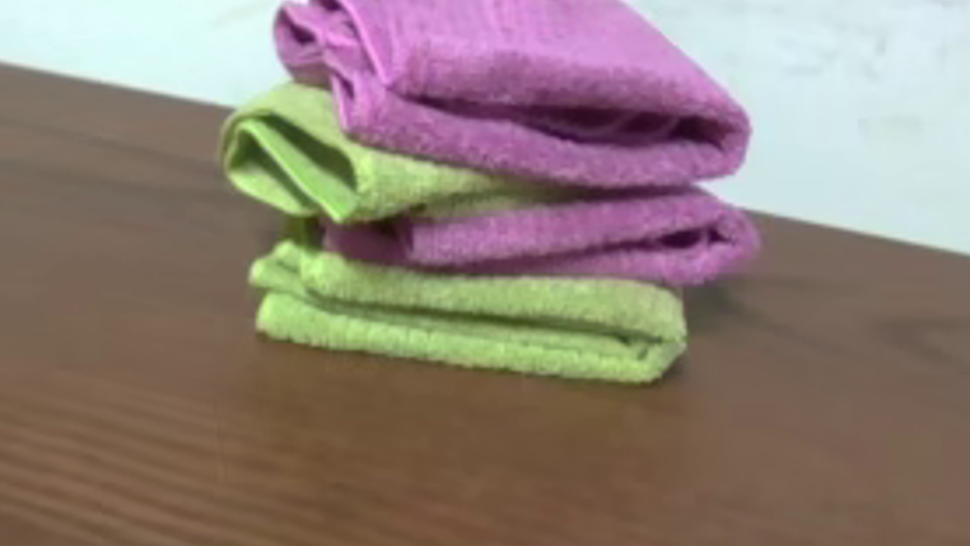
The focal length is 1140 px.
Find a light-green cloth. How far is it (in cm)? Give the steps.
Location: (583, 330)
Opposite edges: (252, 276), (683, 349)
Apparent span = sqrt((683 - 252)^2 + (349 - 276)^2) = 437 px
Real span ≈ 16.4 cm
Distance = focal length * real span / apparent span = 1140 * 16.4 / 437 = 42.8 cm
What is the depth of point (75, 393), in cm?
40.1
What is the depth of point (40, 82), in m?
0.646
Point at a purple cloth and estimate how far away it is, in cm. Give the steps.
Location: (502, 78)
Opposite edges: (279, 46), (738, 104)
Apparent span = sqrt((738 - 279)^2 + (104 - 46)^2) = 463 px
Real span ≈ 16.2 cm
Distance = focal length * real span / apparent span = 1140 * 16.2 / 463 = 39.9 cm
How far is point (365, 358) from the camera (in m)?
0.434
